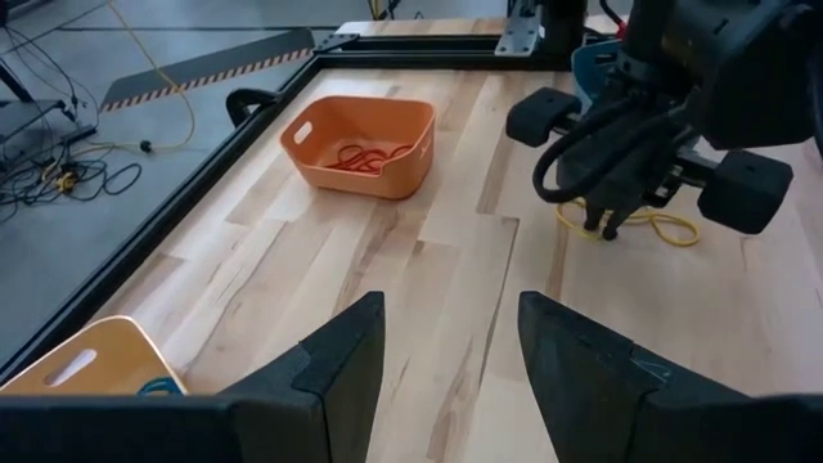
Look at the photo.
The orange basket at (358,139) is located 42.1 cm from the end effector's fingertips.
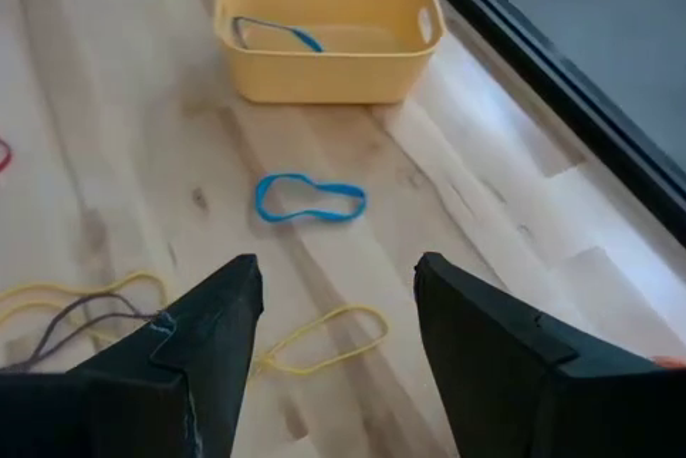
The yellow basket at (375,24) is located 32.4 cm from the end effector's fingertips.
